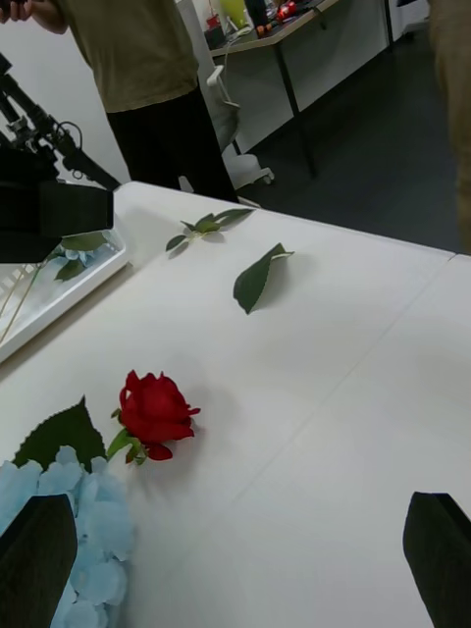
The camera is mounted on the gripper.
[INFO] range to the blue petals at pixel (102, 532): 11.8 inches
[INFO] sensor-to-point at (249, 424) distance: 14.5 inches
[INFO] depth reading for the rose at pixel (152, 412): 13.8 inches
